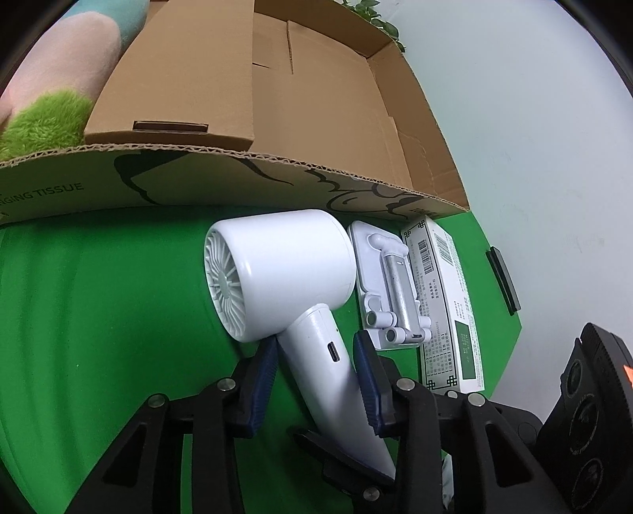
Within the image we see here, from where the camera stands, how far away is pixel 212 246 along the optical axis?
0.110 meters

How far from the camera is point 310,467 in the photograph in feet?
0.375

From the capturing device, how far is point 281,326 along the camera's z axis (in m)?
0.103

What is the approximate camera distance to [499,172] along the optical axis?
0.512m

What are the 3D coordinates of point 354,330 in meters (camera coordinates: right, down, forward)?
(0.027, 0.039, 0.167)

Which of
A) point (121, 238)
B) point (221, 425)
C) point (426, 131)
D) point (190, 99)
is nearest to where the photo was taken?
point (221, 425)

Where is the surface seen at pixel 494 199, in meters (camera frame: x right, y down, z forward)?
(0.519, -0.219, 0.545)

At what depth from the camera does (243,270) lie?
90 millimetres

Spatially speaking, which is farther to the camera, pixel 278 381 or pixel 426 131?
pixel 426 131

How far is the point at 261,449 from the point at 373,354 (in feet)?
0.274

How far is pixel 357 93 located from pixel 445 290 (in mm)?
288

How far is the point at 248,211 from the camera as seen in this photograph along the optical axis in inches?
6.31

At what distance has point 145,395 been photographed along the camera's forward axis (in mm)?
86

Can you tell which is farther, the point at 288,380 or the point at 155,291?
the point at 288,380

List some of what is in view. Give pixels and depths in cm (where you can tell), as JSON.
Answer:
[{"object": "green cloth", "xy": [99, 316]}, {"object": "white fan", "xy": [277, 273], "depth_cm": 9.4}]

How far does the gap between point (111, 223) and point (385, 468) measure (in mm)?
200

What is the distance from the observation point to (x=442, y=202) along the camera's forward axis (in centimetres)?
20.9

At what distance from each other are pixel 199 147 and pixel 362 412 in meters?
0.139
